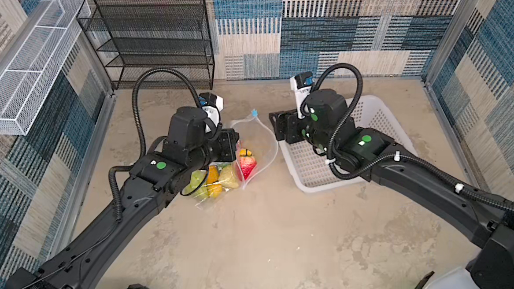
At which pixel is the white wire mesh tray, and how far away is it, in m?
(12, 105), 0.718 m
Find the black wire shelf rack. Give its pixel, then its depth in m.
(126, 29), 1.084 m
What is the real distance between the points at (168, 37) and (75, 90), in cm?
33.8
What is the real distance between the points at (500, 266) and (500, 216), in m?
0.063
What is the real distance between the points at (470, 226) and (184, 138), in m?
0.446
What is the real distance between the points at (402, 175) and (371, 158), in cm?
5.1
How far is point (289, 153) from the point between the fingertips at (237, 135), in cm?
19.9
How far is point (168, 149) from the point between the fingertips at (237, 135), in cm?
22.7
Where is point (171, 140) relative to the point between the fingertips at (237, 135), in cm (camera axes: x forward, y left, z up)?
-20.4, 10.3, 0.6
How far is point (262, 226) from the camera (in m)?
0.901
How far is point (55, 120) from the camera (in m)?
0.944
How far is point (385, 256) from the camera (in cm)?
84.3
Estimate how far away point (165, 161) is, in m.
0.566
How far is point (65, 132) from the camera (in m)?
0.991
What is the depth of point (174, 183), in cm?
54.7
